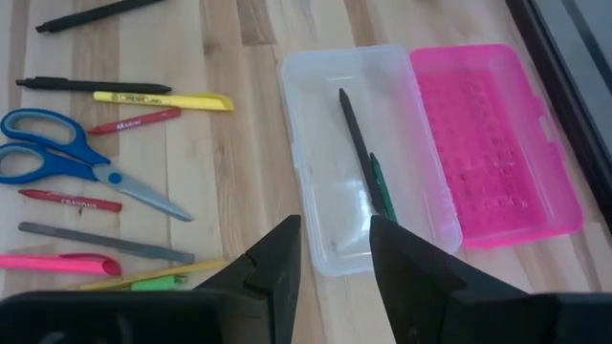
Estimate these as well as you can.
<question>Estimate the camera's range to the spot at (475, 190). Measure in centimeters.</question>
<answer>32.4 cm.</answer>
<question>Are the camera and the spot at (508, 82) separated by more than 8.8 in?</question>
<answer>Yes.</answer>
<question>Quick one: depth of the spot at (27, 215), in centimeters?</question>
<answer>27.4 cm.</answer>
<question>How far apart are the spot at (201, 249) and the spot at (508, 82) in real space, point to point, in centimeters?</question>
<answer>37.8 cm.</answer>
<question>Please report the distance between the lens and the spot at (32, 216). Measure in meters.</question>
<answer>0.274 m.</answer>
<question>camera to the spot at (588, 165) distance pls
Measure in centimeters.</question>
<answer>34.4 cm.</answer>
